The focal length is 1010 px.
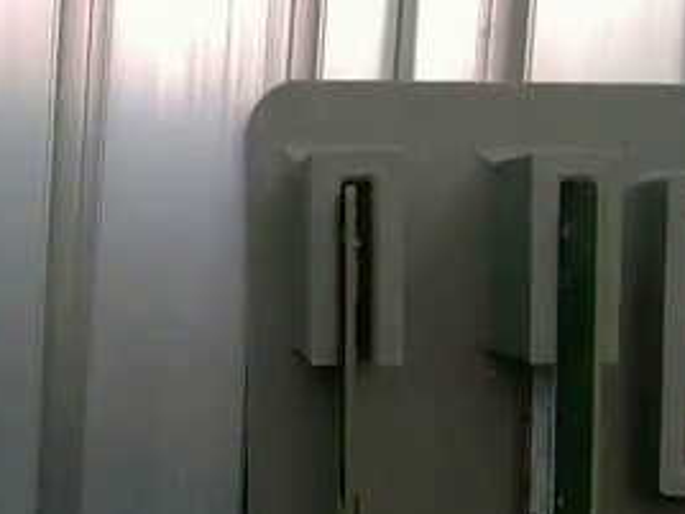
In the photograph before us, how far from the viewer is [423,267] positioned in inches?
7.39

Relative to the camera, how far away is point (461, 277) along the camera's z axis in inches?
7.42

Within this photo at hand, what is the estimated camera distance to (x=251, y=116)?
0.614 ft

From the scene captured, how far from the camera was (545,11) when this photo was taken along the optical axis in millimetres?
198

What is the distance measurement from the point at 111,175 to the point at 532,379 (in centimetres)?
8.6

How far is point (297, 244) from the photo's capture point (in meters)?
0.182

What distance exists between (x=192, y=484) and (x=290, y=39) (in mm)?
86

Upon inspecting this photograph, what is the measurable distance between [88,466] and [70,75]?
7.4cm

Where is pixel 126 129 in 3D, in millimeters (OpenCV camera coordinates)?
(-40, -24, 188)

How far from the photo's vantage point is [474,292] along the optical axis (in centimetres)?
18.9

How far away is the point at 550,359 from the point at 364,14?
74 mm

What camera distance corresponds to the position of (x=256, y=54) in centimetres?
19.1

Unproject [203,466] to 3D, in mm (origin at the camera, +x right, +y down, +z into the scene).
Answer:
(-27, 40, 190)

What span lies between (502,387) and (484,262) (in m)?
0.024

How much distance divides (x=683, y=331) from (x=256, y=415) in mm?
79

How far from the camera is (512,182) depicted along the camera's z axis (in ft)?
0.586

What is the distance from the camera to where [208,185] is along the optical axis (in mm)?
190

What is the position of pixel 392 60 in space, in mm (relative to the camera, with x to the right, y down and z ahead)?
(9, -37, 195)
